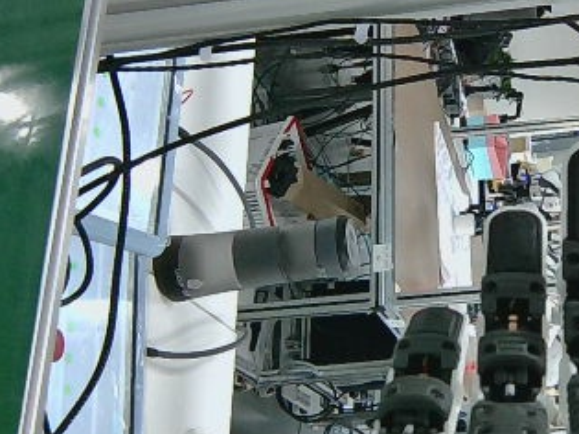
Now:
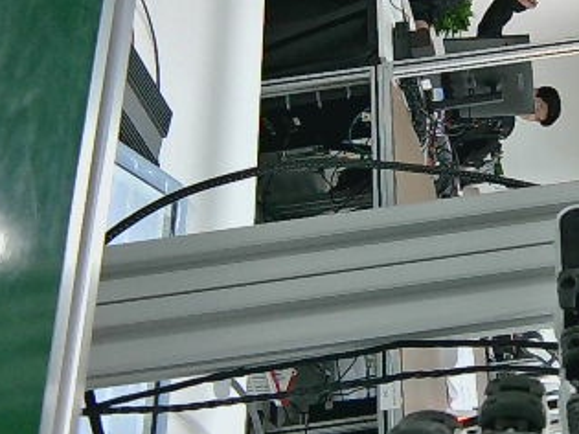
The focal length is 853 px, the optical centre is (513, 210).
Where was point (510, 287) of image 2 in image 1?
out of view
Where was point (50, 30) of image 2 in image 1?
out of view
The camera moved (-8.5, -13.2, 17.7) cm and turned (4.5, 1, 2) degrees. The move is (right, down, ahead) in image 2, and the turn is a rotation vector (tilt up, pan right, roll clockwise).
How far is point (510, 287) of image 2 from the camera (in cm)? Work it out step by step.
Same point in image 1: out of view, so can't triangulate
Estimated depth: about 37.5 cm
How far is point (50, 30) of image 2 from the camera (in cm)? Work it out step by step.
Same point in image 1: out of view, so can't triangulate
Estimated depth: about 24.6 cm
